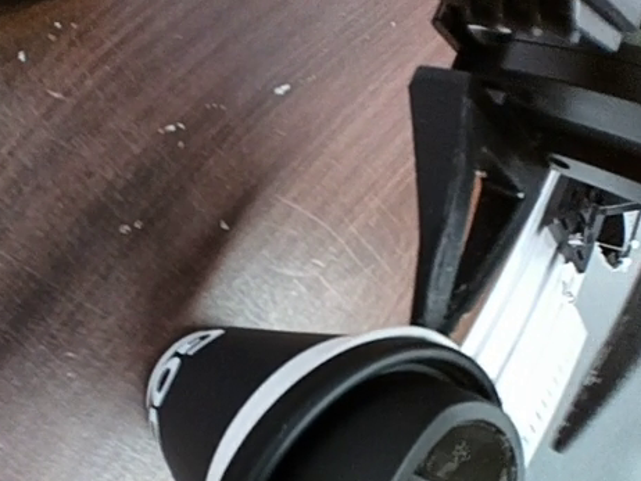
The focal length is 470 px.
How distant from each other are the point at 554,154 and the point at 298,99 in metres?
0.134

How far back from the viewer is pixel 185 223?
19.4 cm

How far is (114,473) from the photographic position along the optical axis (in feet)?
0.541

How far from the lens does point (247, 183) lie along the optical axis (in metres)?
0.212

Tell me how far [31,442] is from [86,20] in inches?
7.24

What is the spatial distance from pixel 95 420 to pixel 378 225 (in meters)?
0.169

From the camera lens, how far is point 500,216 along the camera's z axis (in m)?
0.146

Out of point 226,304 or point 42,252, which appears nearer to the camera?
point 42,252

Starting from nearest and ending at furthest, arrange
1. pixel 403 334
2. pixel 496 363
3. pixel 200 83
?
pixel 403 334, pixel 200 83, pixel 496 363

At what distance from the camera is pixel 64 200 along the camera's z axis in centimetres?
16.8

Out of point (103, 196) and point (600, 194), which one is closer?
point (103, 196)

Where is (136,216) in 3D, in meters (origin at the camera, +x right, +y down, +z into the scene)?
(-0.076, -0.011, 0.184)

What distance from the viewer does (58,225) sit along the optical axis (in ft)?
0.545

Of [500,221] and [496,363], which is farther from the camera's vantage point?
[496,363]

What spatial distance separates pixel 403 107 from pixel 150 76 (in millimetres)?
146

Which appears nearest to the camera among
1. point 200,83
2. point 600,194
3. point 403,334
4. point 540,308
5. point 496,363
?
point 403,334

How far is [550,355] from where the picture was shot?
32.6cm

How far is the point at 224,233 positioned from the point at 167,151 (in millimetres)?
44

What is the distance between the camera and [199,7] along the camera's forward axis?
20.7 centimetres

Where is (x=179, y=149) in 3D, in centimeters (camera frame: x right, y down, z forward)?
(-6.1, -4.1, 19.6)

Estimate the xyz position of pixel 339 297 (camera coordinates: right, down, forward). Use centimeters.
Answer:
(0.9, 2.8, 23.1)

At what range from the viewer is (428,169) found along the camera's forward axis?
0.121 metres
